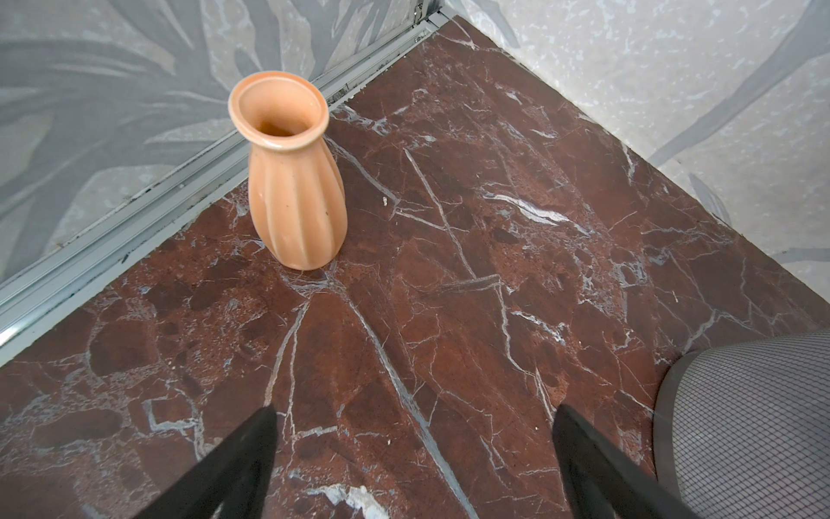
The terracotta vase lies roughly 5 in from the fingertips.
